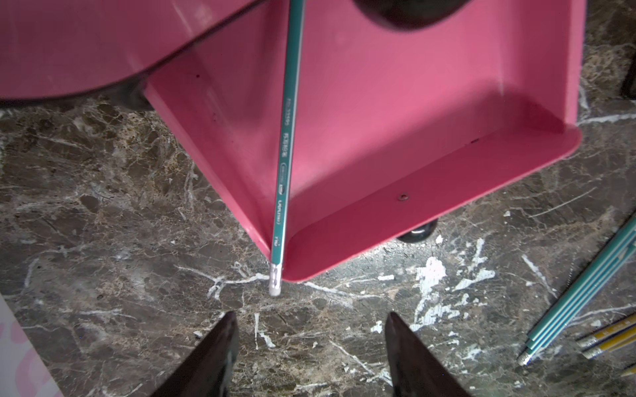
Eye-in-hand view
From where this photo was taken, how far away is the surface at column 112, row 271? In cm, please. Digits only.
23.8
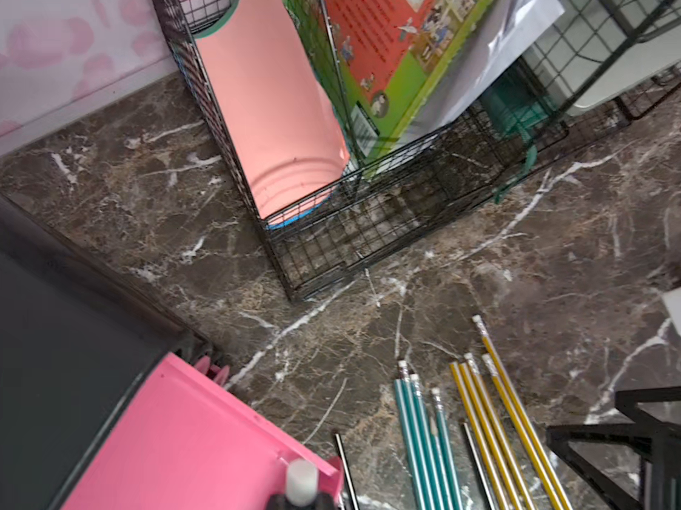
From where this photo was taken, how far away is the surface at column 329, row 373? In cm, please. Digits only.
36.8
